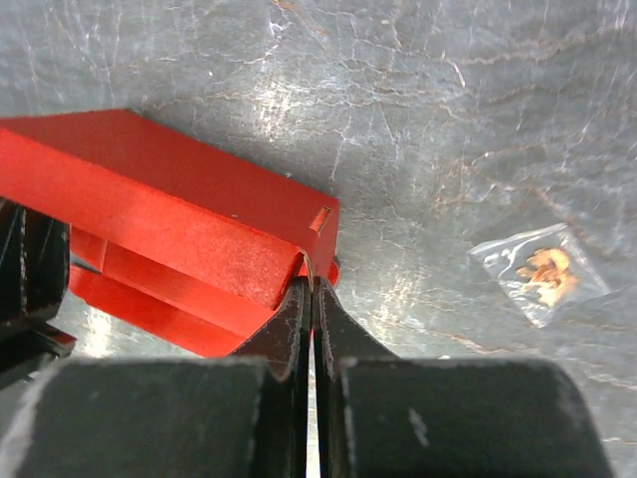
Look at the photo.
> Calculate the distance from the surface at 51,277 to the surface at 515,204. Answer in millimeters. Roughly is fine. Write numbers in words.
two hundred twenty-one millimetres
> How far from the surface at 549,255 is the surface at 484,130, in millimeters? Roughly is fine. Write numbers in words.
seventy millimetres
> Estimate depth: the surface at 573,153. Answer in millimeters. Roughly is fine. Write numbers in words.
one hundred seventy-four millimetres
> Depth estimate for the surface at 515,204, please. Answer in millimeters. Roughly is fine. Write numbers in words.
one hundred eighty-six millimetres
> Not the pixel distance, the real one: how far is the surface at 573,153 from the surface at 315,55, in millimeters? Roughly is fine. Write numbers in words.
one hundred twenty-six millimetres
